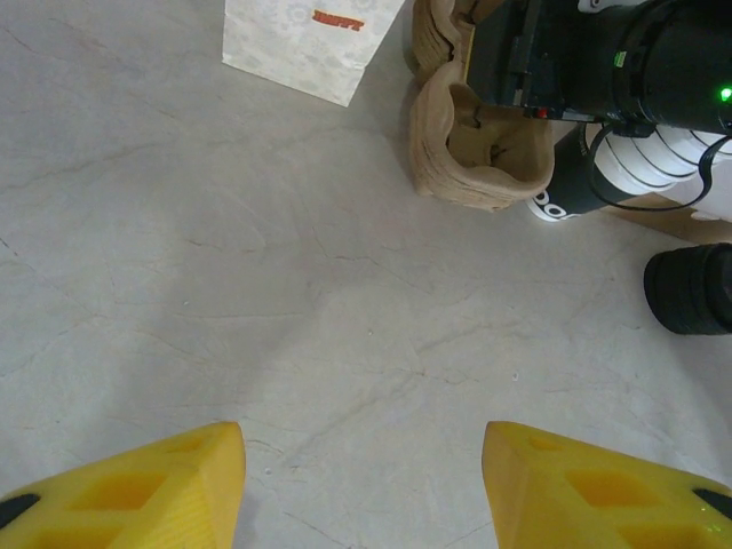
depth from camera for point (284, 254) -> Its depth is about 13.6 inches.
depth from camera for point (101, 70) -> Its depth is about 13.1 inches.
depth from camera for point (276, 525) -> Its depth is about 11.8 inches.
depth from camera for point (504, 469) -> Its depth is about 3.2 inches.
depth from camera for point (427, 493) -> Its depth is about 13.3 inches.
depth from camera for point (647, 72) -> Its depth is about 8.1 inches.
